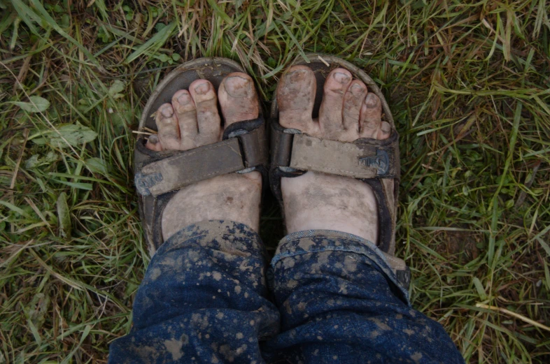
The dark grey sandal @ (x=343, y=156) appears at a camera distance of 22.3 inches.
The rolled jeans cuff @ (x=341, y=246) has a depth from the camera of 20.1 inches.
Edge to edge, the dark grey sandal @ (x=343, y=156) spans 5.1 inches.
